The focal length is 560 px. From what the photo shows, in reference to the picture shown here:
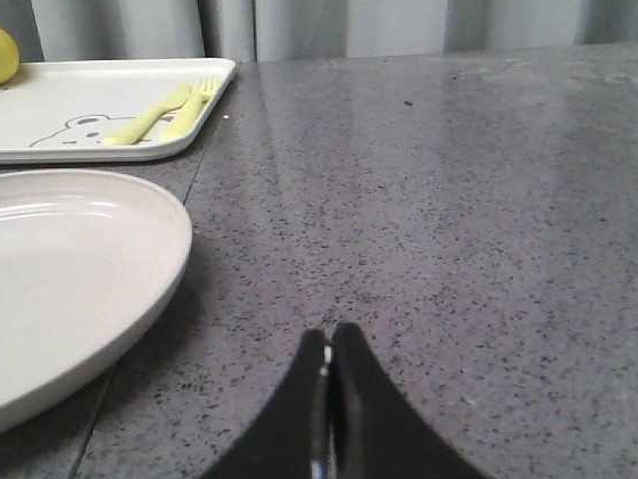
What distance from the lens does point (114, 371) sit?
22.1 cm

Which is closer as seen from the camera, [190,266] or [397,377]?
[397,377]

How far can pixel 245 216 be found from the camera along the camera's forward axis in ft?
1.072

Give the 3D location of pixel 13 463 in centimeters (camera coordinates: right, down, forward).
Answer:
(-9.9, 7.2, 18.7)

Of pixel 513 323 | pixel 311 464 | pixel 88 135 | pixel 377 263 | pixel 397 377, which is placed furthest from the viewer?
pixel 88 135

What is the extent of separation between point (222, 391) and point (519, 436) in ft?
0.338

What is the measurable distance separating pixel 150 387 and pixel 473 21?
0.620m

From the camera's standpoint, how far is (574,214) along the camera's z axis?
310 millimetres

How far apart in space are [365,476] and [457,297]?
0.193m

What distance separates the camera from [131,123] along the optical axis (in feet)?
1.476

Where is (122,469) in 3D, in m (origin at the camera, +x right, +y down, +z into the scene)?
(-0.062, 0.072, 0.182)

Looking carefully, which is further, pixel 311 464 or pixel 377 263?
pixel 377 263

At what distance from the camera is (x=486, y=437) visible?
0.185 m

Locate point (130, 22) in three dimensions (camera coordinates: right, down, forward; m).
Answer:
(-0.223, -0.257, 0.661)

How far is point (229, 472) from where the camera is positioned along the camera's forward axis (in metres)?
0.068

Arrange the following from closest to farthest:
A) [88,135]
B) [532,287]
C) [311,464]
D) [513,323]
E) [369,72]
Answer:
1. [311,464]
2. [513,323]
3. [532,287]
4. [88,135]
5. [369,72]

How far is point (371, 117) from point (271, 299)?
0.261 metres

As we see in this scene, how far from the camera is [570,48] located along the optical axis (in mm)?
657

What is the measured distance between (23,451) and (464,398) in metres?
0.150

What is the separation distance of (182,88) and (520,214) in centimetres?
36.2

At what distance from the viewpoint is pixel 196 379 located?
0.215m

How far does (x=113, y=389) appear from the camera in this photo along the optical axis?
0.698 feet

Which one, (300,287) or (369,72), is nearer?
(300,287)
